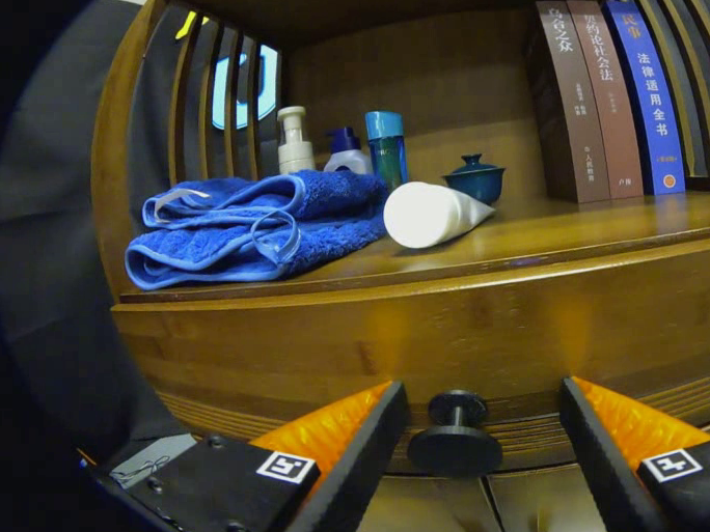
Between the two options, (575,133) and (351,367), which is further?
(575,133)

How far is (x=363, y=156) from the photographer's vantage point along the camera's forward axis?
0.390 meters

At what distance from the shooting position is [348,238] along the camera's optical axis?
22.1cm

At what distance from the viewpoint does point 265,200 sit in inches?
8.34

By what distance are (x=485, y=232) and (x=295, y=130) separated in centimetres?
30.3

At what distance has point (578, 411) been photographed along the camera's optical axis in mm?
94

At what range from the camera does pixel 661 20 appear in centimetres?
15.0

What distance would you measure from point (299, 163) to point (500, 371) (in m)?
0.349

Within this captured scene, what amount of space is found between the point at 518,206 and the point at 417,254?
193 mm

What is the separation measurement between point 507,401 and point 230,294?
0.498 ft

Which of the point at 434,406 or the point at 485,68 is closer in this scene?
the point at 434,406

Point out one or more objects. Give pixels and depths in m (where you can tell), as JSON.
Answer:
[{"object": "countertop", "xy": [623, 221]}, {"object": "lidded teal cup", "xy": [474, 177], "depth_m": 0.335}, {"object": "pump bottle", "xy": [294, 141], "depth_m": 0.392}, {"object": "white tube", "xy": [434, 214], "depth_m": 0.165}, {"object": "round dark knob", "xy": [457, 434], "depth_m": 0.107}, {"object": "folded blue towel", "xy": [254, 226], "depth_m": 0.167}]

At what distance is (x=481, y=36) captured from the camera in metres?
0.374

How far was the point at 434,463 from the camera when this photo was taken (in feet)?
0.375

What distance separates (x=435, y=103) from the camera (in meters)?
0.430

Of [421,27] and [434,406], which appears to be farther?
[421,27]

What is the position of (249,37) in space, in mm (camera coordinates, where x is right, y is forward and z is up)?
(-209, 385, 370)

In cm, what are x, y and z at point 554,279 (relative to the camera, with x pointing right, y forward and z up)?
(7.2, 10.9, -0.6)
